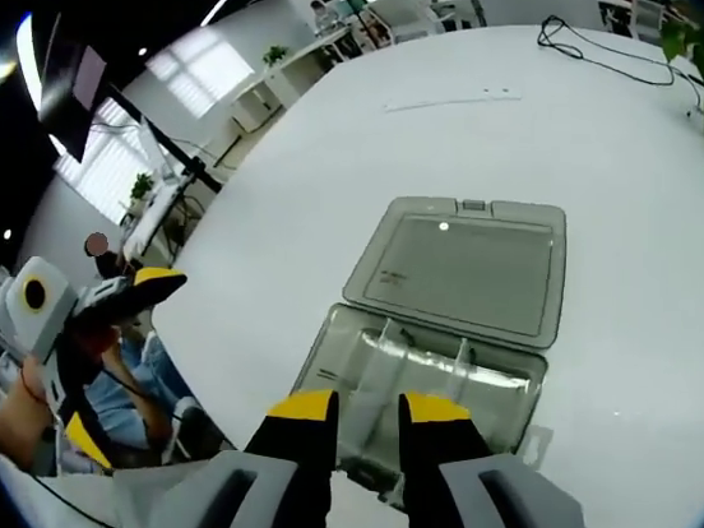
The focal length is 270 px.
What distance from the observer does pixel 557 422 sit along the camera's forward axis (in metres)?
0.117

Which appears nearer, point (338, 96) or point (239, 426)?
point (239, 426)

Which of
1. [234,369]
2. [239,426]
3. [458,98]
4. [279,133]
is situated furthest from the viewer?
[279,133]

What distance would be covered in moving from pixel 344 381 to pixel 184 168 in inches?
35.52

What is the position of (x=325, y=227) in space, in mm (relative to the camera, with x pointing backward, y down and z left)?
(-342, -46, 34)

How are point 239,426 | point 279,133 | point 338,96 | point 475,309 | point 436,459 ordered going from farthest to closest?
1. point 279,133
2. point 338,96
3. point 239,426
4. point 475,309
5. point 436,459

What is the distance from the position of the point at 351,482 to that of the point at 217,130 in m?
5.330

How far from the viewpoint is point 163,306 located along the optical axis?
0.533 meters

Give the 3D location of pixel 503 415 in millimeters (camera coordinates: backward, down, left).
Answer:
(-141, 102, -101)

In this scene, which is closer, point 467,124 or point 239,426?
point 239,426

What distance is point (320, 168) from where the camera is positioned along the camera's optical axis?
43.6 cm

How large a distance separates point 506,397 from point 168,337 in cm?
56.6

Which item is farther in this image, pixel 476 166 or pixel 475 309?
pixel 476 166

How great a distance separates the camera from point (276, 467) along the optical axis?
0.164ft

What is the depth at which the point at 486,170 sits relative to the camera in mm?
257

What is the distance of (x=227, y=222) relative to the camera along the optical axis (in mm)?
537

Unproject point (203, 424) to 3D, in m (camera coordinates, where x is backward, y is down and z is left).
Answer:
(-0.626, 0.478, 0.462)

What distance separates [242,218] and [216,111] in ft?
16.293

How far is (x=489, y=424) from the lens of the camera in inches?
5.61

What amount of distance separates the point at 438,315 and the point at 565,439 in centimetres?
13.4

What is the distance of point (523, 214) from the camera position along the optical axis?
18.0 centimetres

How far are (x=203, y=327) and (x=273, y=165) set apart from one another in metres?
0.378

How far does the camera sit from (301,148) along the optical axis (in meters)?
0.534
